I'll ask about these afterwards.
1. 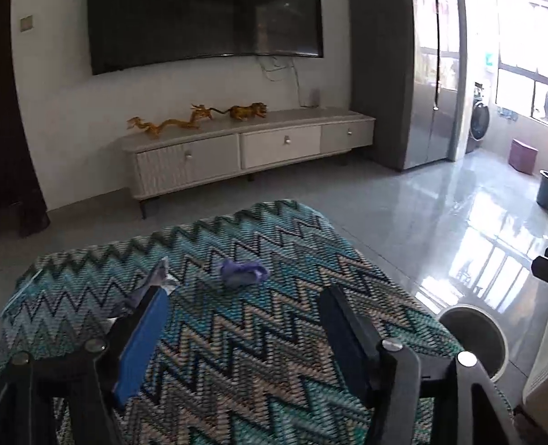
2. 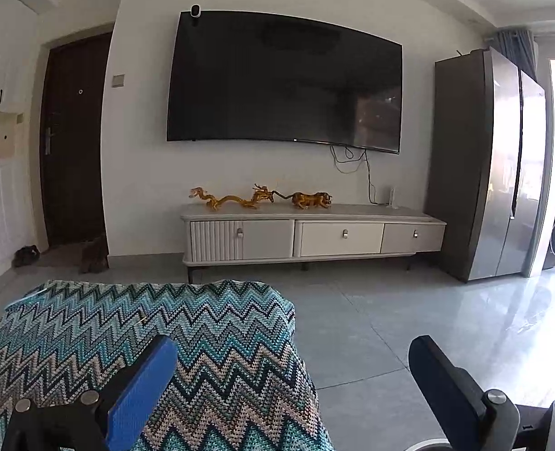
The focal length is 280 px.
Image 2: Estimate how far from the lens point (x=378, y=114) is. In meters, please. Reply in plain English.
1.76m, roughly.
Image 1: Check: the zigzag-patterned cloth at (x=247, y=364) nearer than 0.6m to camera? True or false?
True.
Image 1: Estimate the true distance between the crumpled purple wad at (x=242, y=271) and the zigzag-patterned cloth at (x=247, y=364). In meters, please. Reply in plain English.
approx 0.13m
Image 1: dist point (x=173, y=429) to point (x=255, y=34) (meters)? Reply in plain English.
I'd say 1.89m.
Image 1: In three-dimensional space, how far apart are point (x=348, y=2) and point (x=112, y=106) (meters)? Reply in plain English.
Close to 2.00m.
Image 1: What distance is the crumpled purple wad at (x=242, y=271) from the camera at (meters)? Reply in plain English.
0.37m from the camera.
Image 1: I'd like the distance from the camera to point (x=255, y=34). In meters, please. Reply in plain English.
Roughly 1.47m.
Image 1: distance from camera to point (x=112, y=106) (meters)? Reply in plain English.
That's 1.26m.
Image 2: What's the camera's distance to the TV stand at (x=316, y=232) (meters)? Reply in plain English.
Its depth is about 1.64m.
